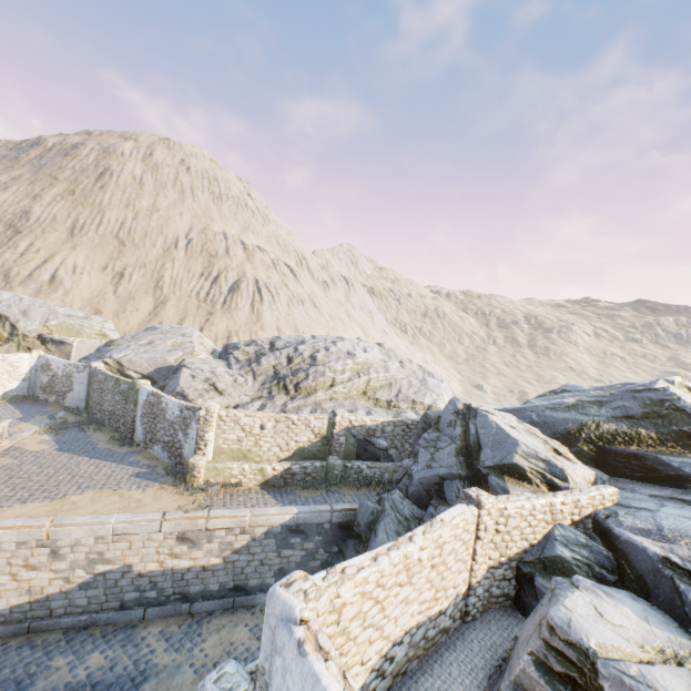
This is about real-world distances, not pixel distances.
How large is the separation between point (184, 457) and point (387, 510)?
9.26 m

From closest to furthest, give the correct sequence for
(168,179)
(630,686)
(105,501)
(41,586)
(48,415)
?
(630,686) < (41,586) < (105,501) < (48,415) < (168,179)

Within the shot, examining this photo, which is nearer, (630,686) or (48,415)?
(630,686)

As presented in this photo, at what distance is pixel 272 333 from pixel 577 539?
4448 centimetres

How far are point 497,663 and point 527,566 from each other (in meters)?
2.68

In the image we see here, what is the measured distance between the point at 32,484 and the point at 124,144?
85.5 m

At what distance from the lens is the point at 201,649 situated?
36.2 ft

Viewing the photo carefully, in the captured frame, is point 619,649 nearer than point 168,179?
Yes

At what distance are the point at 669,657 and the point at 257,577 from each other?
1171cm

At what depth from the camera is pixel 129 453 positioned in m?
17.1

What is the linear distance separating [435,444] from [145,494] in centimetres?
1138

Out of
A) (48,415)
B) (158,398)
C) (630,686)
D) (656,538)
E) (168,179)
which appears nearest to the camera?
(630,686)

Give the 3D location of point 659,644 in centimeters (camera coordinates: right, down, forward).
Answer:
(574, 548, 649)

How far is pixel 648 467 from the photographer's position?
13.2 meters

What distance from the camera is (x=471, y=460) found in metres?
13.2

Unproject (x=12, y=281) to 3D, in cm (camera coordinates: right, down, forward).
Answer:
(-4054, -779, 4321)

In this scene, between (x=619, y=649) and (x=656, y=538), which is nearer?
(x=619, y=649)

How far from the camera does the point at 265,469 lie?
15465mm

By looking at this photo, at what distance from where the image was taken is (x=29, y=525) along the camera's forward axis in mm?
10730

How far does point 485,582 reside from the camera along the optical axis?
31.1 ft

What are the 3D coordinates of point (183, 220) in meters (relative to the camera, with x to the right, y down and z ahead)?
(-30.59, -23.61, 67.08)

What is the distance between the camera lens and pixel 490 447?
42.6 ft

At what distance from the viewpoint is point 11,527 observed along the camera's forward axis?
10589 millimetres
